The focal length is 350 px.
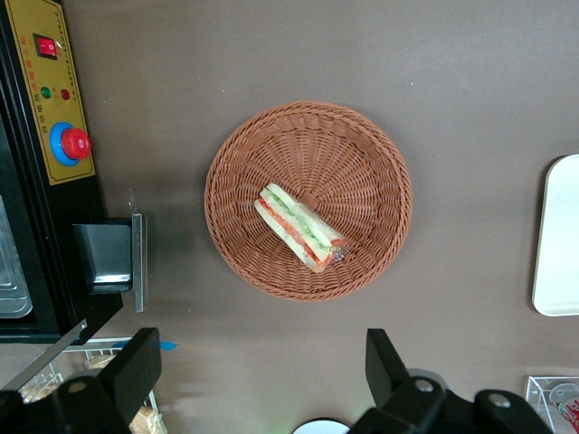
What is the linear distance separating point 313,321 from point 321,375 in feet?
0.393

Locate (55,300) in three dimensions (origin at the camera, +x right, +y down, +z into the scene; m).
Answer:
(-0.315, 0.105, 0.464)

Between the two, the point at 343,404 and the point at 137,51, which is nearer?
the point at 137,51

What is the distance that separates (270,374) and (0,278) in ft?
1.498

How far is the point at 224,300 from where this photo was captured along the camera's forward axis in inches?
24.25

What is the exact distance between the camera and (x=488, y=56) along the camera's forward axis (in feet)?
1.521

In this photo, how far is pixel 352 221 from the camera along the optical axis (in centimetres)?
54.2

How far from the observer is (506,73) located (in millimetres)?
469

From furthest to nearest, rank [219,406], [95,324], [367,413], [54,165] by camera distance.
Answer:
[219,406] > [95,324] > [54,165] > [367,413]

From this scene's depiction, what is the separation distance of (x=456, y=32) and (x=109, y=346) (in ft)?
2.495

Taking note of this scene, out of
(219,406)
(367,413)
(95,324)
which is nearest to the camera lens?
(367,413)

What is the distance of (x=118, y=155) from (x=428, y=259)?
1.695 feet

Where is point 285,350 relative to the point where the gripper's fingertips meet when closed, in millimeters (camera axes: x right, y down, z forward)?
(0, 183, 478)

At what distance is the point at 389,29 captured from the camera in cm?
46.2

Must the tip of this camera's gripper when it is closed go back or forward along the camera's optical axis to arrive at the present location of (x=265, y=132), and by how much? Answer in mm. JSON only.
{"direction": "forward", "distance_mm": 330}

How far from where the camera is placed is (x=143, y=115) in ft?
1.709

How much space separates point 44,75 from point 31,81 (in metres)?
0.028

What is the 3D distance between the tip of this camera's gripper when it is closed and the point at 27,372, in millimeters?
367

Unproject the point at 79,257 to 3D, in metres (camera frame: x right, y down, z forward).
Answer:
(-0.306, 0.051, 0.501)

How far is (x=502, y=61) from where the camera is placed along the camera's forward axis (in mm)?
465

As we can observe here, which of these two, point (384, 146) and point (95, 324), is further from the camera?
point (95, 324)

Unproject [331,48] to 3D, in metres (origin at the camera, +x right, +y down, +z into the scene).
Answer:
(0.054, -0.236, 0.475)

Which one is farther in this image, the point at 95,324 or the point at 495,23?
the point at 95,324

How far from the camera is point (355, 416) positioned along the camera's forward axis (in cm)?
68.0

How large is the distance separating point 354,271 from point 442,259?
14.9cm

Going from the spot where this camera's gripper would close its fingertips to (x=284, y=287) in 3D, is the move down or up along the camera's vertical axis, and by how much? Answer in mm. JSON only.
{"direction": "down", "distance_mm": 50}

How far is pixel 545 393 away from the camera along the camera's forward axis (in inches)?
24.81
